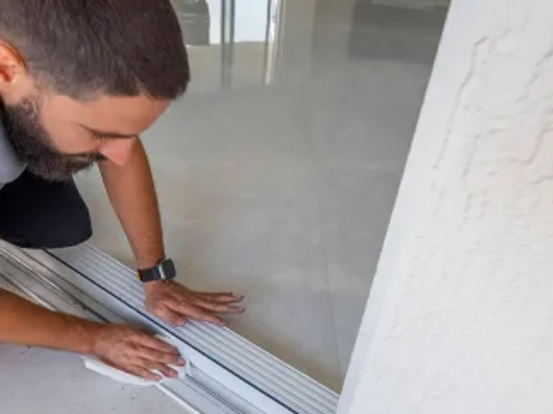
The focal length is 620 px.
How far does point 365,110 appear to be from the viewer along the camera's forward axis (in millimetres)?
2225

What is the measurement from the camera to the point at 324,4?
11.3ft

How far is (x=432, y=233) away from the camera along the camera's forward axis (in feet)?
1.77

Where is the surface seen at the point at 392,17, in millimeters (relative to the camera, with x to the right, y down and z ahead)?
(635, -1028, 3353)

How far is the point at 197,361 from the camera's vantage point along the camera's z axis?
1.23 metres

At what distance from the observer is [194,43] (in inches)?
107

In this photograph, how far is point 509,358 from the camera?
57 centimetres

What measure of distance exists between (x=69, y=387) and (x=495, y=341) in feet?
2.99

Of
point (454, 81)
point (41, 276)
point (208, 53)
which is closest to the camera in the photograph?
point (454, 81)

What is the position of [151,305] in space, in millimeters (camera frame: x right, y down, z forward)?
(-258, 204, 1282)

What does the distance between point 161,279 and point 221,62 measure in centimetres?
141

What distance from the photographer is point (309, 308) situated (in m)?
1.43

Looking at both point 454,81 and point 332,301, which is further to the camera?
point 332,301

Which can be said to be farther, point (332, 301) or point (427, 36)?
point (427, 36)

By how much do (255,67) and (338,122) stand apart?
54cm

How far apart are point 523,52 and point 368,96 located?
1.94 meters

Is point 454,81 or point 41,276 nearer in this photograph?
point 454,81

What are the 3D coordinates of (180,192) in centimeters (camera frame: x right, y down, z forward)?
(-27, -4, 175)

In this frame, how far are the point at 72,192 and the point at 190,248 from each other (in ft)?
1.04

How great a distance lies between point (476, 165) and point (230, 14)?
9.22ft

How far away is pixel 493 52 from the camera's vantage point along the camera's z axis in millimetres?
427

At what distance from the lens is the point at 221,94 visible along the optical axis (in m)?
2.25

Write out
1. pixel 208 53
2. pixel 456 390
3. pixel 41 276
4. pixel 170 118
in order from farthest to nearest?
pixel 208 53, pixel 170 118, pixel 41 276, pixel 456 390
